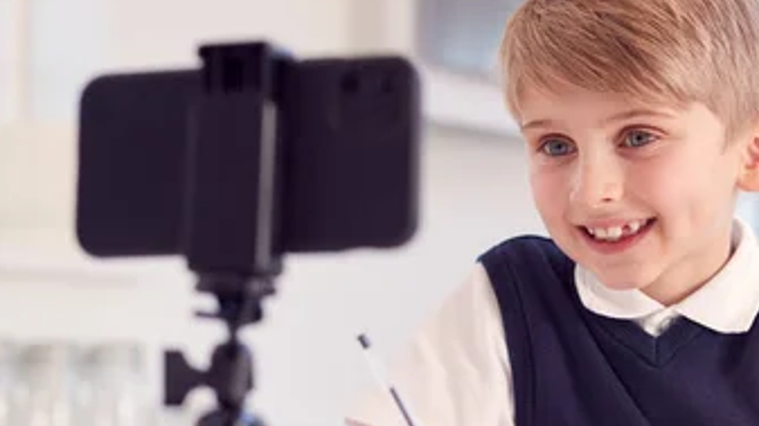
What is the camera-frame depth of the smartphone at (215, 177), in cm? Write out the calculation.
Opposite edges: (78, 158), (418, 158)
Physical size across the line of sight ≈ 12.3 cm
Size in pixels = 418 - 78 = 340 px
Focal length ≈ 1730 px
Distance from the camera = focal length · physical size / size in pixels = 1730 · 12.3 / 340 = 62.6 cm
